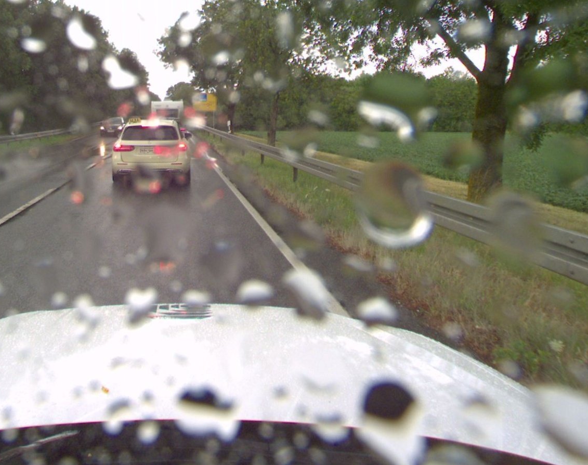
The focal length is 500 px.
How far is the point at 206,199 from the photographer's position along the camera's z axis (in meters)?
9.31

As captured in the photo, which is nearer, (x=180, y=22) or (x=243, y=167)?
(x=243, y=167)

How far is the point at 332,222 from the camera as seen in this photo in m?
7.41

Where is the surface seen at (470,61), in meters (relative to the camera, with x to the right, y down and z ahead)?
(3.43, -3.42, 10.84)

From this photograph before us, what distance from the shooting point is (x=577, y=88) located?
615 centimetres

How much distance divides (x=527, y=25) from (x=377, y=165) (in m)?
18.2

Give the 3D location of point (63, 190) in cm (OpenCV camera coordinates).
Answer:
(-479, -73, 990)

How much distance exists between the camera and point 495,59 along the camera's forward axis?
10.4m

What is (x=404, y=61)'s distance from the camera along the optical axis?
1278 cm

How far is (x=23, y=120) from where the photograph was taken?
32.1 meters

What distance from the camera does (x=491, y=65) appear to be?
10400 mm

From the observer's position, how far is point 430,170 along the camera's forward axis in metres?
25.4

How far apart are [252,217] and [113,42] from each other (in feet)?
193

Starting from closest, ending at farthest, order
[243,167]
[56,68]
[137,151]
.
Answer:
1. [137,151]
2. [243,167]
3. [56,68]

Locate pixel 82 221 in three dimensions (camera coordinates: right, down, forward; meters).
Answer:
(-3.10, -0.08, 7.11)

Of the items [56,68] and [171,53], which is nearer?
[56,68]

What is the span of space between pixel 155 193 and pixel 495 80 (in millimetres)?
6884

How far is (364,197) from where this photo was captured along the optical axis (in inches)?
304

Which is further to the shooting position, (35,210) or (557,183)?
(557,183)

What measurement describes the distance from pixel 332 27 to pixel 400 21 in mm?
7202

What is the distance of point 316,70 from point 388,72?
48.8 ft

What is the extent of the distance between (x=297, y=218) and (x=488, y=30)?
5.04 metres

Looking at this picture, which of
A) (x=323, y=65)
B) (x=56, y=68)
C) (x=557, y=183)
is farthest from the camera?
(x=56, y=68)
